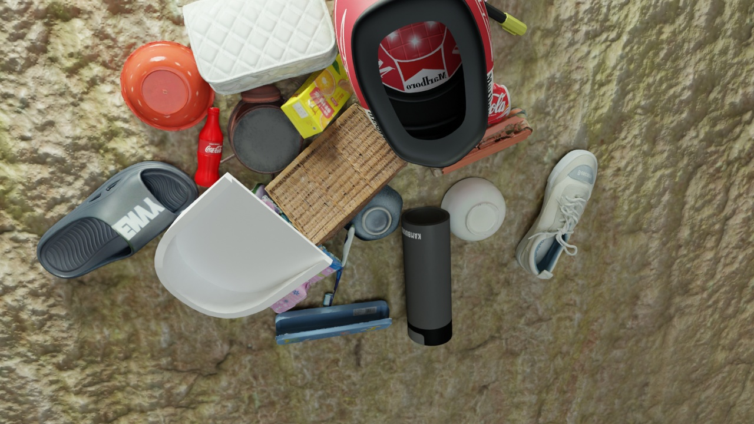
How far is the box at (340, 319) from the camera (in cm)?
96.4
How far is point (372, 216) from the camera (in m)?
0.877
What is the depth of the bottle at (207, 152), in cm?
81.5
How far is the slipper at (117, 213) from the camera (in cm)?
80.7
